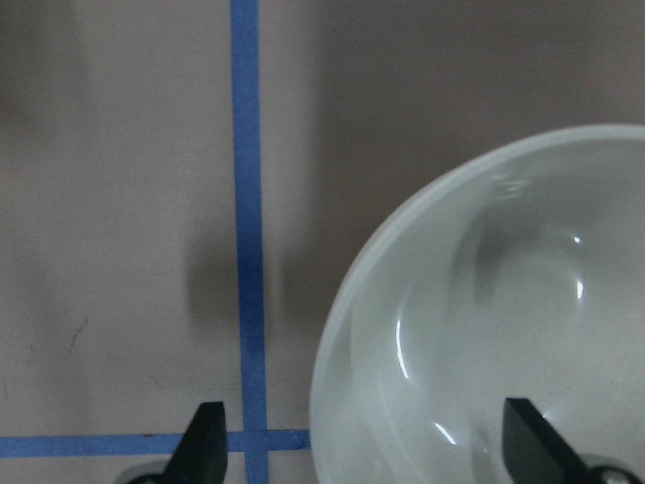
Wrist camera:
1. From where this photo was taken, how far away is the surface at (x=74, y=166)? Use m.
About 0.174 m
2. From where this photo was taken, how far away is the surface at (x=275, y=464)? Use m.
About 0.207 m
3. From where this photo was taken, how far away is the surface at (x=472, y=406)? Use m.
About 0.193 m
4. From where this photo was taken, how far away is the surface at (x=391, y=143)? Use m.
About 0.180 m
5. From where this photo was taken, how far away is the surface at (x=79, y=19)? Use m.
About 0.164 m
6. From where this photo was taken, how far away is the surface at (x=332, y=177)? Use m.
About 0.181 m
